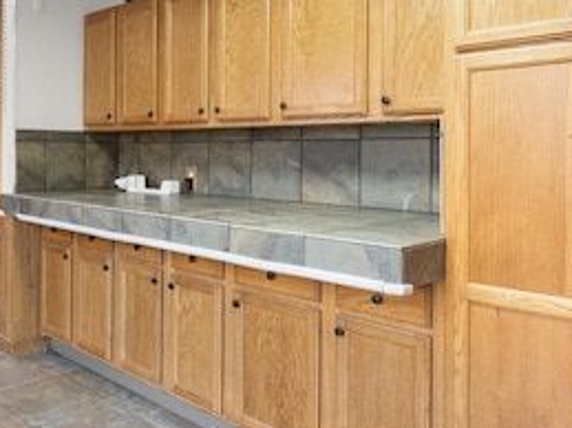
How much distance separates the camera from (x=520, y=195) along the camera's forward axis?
1.92m

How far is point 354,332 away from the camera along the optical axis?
7.38 ft

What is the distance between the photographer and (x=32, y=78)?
11.1 feet

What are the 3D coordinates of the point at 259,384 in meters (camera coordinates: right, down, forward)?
(-0.14, 0.69, 2.53)

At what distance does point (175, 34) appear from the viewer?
10.5ft

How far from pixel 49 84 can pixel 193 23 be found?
110 centimetres

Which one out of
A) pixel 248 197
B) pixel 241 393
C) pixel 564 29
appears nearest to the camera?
pixel 564 29

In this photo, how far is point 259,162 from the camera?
3.32 metres

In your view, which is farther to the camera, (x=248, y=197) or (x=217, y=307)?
(x=248, y=197)

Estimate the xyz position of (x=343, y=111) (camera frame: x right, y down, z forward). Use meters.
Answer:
(0.22, -0.46, 2.66)

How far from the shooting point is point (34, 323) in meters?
3.54

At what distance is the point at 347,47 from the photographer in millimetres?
2619

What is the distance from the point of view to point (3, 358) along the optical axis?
340 cm

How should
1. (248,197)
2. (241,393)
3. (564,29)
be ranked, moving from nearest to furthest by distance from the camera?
(564,29)
(241,393)
(248,197)

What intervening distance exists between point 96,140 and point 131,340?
5.02 ft

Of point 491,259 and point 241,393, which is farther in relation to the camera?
point 241,393

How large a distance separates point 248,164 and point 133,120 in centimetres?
77

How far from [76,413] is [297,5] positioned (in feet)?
7.36

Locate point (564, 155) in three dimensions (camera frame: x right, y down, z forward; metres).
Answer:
(0.72, -0.18, 1.86)

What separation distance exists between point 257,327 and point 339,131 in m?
1.07

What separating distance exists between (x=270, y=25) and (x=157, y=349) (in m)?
1.69

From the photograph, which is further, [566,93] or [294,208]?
[294,208]

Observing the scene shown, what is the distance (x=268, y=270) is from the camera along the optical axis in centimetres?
229
